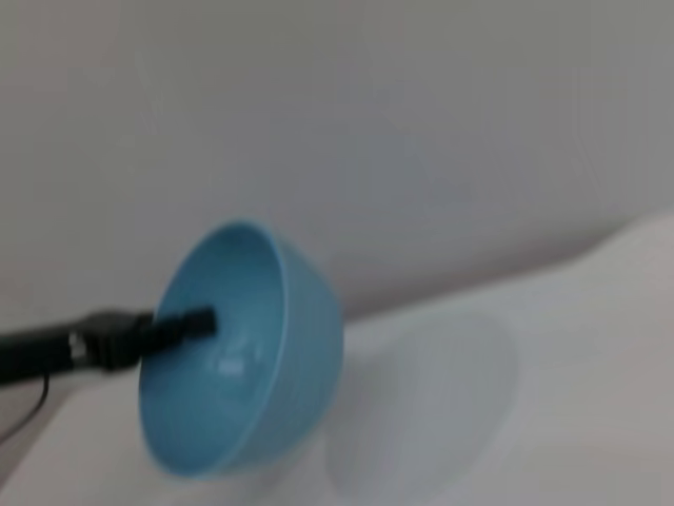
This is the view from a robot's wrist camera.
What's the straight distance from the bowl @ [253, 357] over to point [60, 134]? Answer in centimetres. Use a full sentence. From the bowl @ [253, 357] to point [60, 134] it is 29.3 cm.
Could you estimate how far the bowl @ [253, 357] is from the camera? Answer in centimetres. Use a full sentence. The distance between the lens and the bowl @ [253, 357] is 45.0 cm.
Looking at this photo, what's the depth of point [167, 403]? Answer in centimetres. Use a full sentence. Measured from the camera, point [167, 403] is 44.0 cm away.
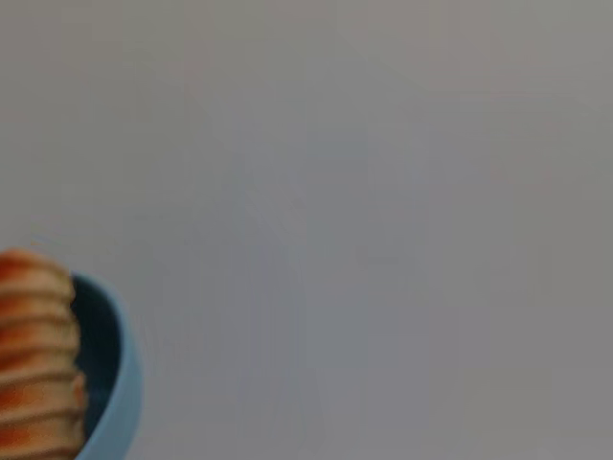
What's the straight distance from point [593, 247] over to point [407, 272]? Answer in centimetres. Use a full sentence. From point [593, 247] to point [407, 272] it is 15.0 cm.
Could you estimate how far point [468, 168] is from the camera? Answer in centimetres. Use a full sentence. The distance between the lens and point [468, 168] is 49.1 cm.
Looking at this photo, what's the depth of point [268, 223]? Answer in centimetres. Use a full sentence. Measured from the camera, point [268, 223] is 49.4 cm away.
